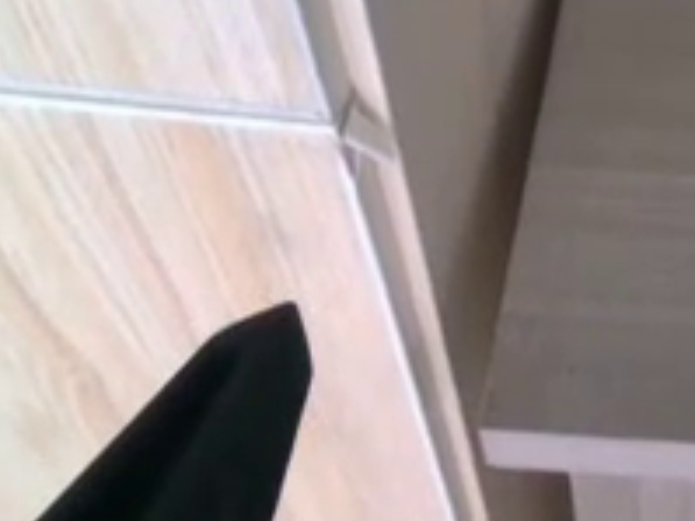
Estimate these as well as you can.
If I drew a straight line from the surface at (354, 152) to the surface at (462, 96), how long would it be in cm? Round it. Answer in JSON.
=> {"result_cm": 9}
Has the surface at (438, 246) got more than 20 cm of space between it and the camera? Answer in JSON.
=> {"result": true}
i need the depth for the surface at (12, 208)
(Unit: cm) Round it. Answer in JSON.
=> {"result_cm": 44}
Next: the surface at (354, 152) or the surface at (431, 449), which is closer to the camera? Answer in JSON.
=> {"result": "surface at (354, 152)"}
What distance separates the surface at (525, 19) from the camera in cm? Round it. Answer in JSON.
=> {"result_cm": 53}
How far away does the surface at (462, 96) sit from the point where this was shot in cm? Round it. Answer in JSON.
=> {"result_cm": 45}
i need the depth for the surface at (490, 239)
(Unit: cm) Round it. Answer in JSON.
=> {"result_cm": 51}
